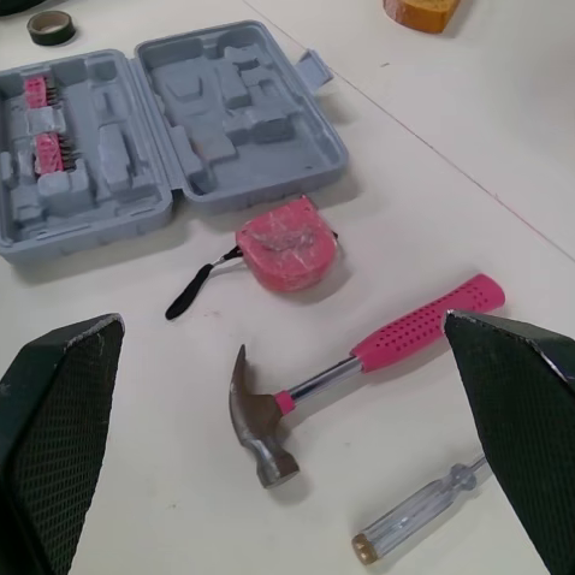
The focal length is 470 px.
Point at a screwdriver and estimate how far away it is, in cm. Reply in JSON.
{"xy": [384, 535], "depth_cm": 22.2}
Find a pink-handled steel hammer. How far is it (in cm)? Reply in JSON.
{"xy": [256, 414], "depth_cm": 24.8}
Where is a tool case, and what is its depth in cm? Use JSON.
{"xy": [208, 119], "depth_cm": 37.9}
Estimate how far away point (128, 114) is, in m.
0.37
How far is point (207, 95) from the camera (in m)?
0.40
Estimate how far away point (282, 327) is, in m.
0.29
